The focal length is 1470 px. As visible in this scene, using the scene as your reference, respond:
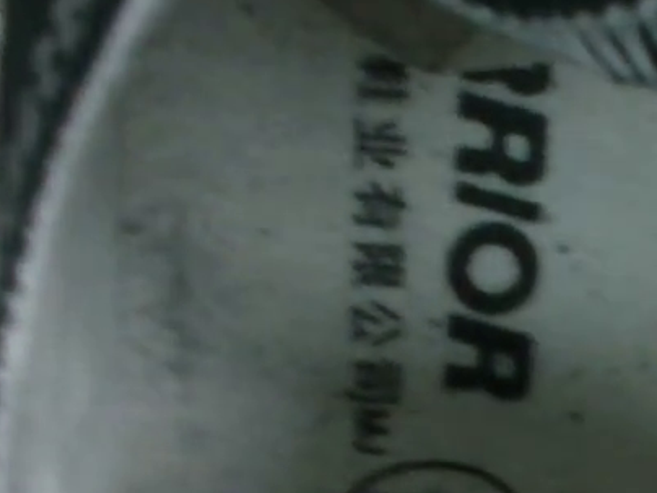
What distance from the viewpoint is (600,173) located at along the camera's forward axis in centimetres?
14.4

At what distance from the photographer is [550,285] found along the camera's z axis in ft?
0.482

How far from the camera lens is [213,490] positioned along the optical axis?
15.4cm

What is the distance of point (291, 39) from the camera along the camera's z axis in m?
0.146

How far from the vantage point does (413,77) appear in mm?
145

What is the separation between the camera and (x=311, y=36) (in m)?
0.146

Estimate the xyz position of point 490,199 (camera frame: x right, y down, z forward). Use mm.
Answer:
(16, -5, 146)

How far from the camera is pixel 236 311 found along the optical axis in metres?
0.151

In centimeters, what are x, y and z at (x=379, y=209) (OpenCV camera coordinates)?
(0.5, -0.4, 14.8)

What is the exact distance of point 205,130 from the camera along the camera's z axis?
149 mm

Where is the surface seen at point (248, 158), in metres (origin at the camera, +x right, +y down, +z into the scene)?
(-0.008, -0.008, 0.149)

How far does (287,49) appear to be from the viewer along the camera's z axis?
14.6cm
